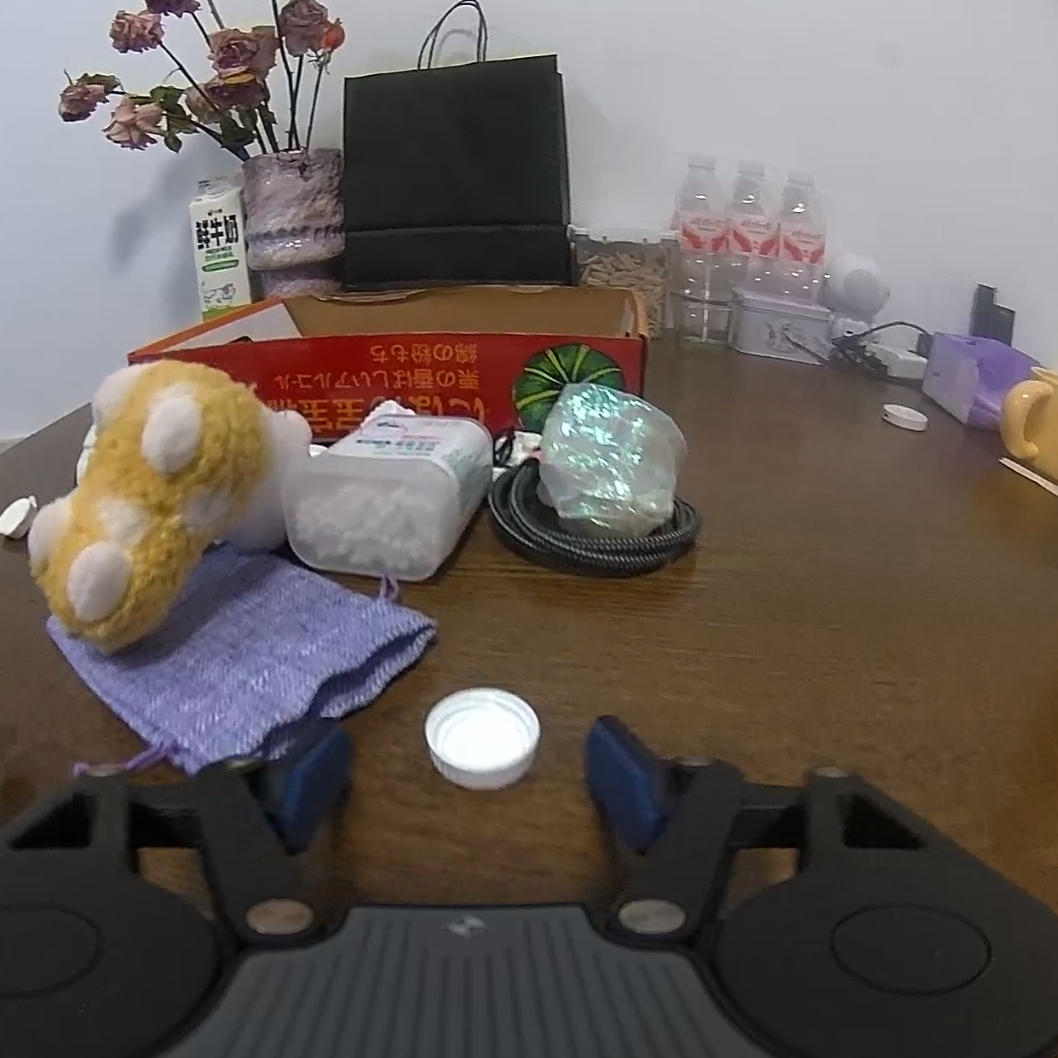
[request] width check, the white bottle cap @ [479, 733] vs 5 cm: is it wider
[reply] no
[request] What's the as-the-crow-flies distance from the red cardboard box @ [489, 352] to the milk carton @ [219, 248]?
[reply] 59.4 cm
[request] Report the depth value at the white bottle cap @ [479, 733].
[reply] 16.8 cm
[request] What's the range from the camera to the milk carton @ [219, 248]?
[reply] 69.5 cm
